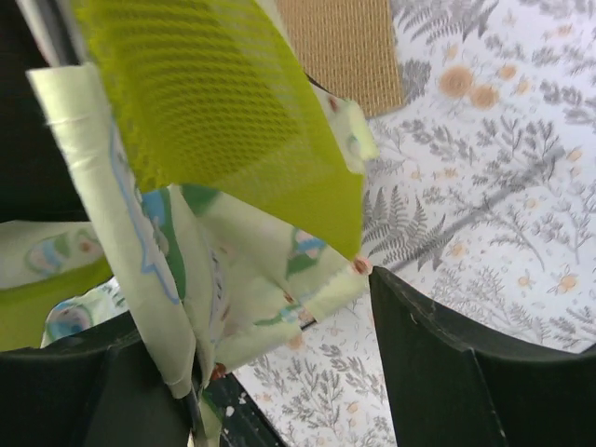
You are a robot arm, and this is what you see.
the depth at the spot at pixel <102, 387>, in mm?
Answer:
61 mm
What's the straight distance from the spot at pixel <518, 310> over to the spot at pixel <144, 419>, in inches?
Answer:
17.3 in
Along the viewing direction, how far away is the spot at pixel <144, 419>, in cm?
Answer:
7.8 cm
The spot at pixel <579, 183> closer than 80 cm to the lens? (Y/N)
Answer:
Y
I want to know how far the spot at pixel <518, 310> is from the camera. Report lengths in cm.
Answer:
41.1 cm
